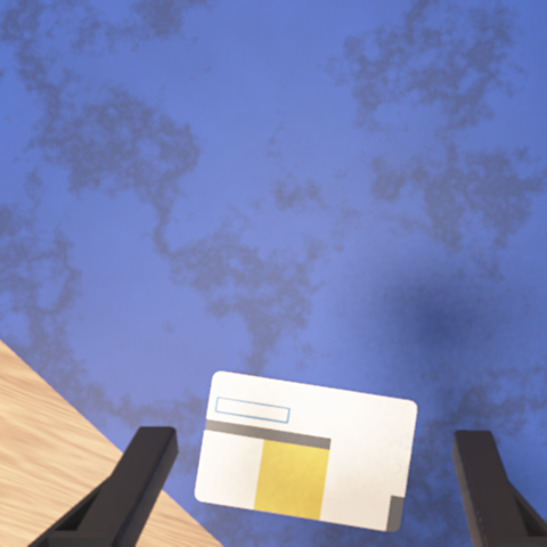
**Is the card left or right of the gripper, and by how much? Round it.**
left by 0.01 meters

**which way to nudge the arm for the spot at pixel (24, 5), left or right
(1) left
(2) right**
1

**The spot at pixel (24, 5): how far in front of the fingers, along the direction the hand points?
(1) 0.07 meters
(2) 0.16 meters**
2

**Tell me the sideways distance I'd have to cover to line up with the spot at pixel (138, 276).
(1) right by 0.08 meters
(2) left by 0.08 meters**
2

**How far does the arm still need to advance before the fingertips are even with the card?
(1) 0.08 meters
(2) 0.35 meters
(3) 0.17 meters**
1

